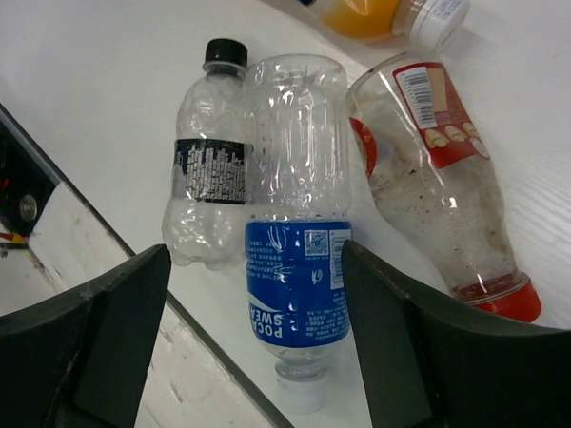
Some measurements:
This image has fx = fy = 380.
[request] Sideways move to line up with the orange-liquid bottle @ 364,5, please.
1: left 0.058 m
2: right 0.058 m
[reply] 2
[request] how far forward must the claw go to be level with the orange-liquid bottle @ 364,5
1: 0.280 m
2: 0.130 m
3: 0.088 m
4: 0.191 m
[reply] 2
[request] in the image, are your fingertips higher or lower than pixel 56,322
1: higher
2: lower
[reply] 1
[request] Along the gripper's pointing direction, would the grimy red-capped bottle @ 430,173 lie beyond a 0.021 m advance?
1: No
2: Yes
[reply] 2
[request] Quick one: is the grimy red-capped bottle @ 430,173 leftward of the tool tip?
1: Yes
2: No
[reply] 2
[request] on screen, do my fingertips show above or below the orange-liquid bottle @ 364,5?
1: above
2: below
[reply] 2
